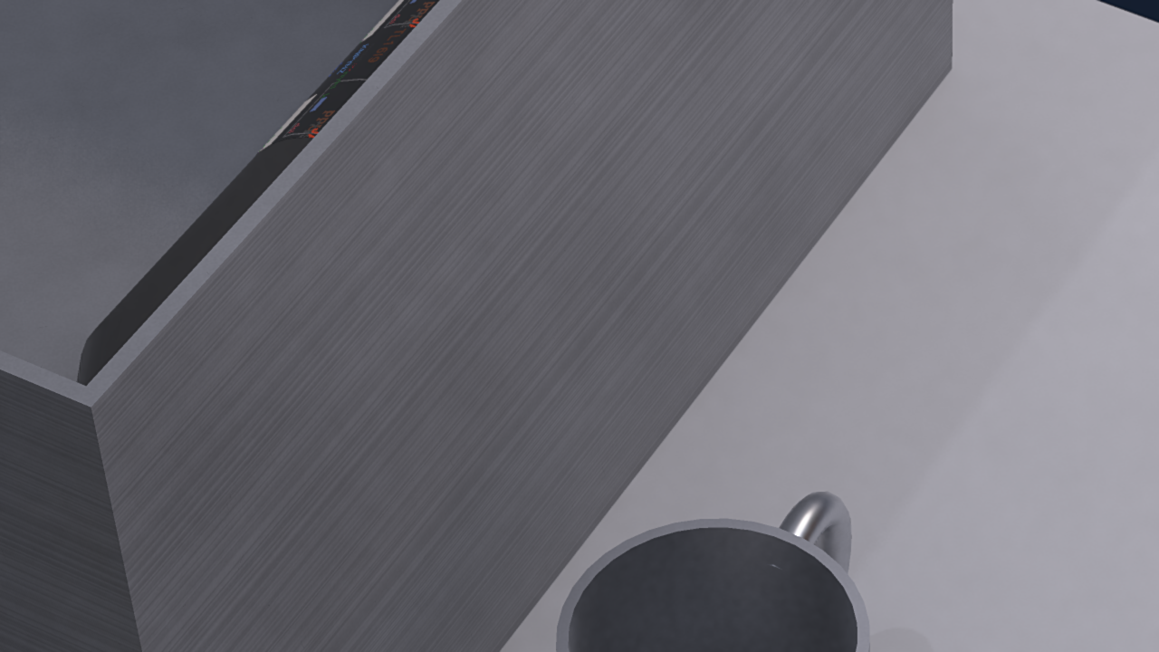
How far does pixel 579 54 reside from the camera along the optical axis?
1.01m

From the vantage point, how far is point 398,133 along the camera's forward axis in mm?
936

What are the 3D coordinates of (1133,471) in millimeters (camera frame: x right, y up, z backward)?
(154, -40, -1121)

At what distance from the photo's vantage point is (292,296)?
0.92 meters

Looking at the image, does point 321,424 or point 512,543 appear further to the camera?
point 512,543

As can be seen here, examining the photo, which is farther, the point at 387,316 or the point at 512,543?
the point at 512,543

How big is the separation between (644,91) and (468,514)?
0.390ft

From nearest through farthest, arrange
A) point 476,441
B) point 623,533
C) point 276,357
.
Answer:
1. point 276,357
2. point 476,441
3. point 623,533

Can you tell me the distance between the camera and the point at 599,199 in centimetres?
104.7

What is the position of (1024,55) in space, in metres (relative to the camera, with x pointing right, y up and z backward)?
(0.137, 0.083, -1.246)

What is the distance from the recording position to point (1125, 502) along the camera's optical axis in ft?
3.65

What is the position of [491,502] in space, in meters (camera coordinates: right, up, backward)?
(-0.023, -0.046, -1.051)

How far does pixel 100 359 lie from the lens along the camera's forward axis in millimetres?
1068

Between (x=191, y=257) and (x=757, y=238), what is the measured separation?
171 mm

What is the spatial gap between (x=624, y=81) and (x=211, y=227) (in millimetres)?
128

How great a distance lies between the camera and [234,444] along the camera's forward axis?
3.005 feet

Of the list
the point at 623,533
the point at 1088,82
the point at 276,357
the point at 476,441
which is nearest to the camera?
the point at 276,357

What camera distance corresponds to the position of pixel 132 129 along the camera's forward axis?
1.24 metres

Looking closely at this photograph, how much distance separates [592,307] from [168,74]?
9.63 inches

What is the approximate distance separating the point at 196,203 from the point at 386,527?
0.794 feet

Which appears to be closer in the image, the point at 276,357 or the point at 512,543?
the point at 276,357

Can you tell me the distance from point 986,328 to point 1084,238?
0.155 feet

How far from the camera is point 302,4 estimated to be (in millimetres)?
1279
